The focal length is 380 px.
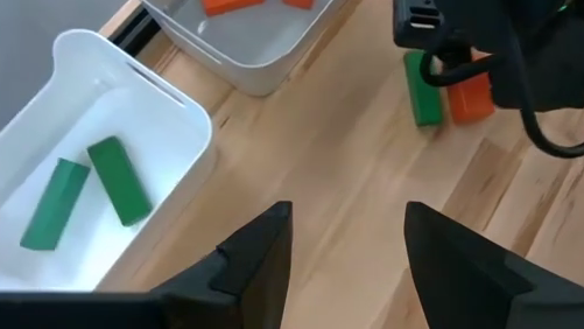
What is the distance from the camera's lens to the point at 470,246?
2.96 inches

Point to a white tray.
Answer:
(184,117)

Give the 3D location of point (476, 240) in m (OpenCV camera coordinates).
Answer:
(0.040, 0.016, 0.079)

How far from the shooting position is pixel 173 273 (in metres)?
0.32

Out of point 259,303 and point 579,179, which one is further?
point 579,179

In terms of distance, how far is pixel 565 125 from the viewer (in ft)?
1.15

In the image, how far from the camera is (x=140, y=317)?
0.118 ft

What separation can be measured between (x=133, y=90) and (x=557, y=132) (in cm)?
40.5

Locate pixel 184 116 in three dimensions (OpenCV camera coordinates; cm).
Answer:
(-9.1, -4.2, 33.1)

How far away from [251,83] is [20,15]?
52.06 inches

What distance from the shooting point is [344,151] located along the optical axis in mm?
343

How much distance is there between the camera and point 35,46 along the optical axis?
48.71 inches

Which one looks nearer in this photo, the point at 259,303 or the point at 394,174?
the point at 259,303

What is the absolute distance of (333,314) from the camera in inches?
12.37

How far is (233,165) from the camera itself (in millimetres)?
341

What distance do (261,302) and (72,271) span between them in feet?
1.03

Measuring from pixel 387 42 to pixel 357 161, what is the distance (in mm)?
127

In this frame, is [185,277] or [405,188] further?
[405,188]
